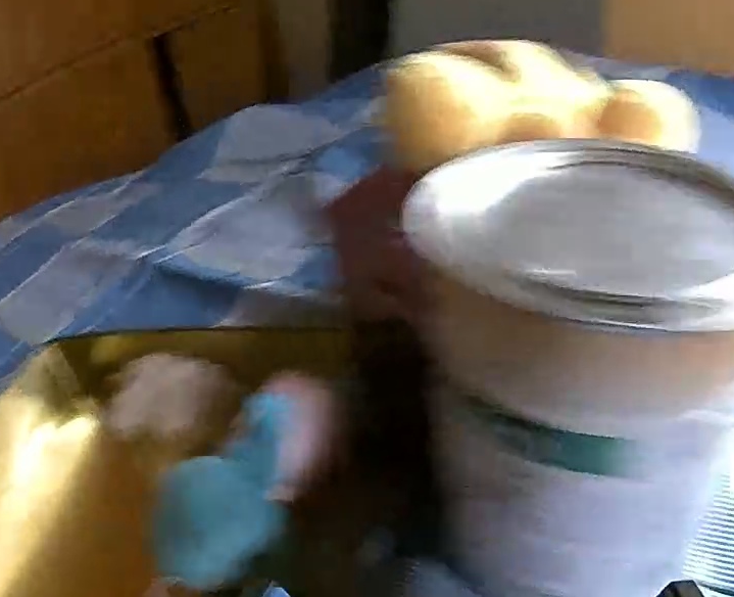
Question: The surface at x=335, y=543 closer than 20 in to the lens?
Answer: Yes

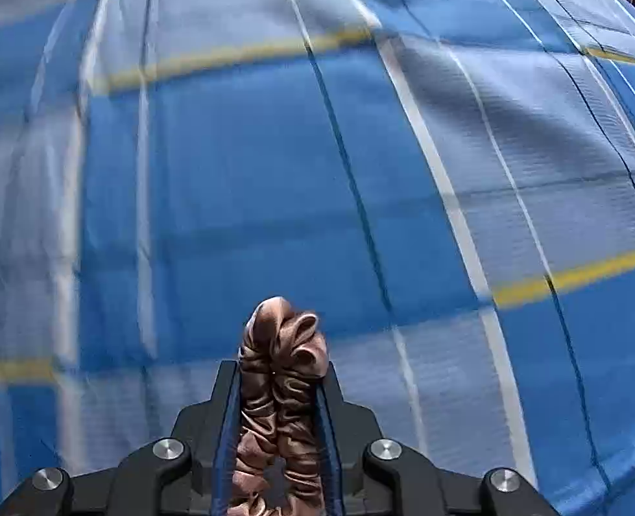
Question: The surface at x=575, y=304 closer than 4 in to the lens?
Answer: No

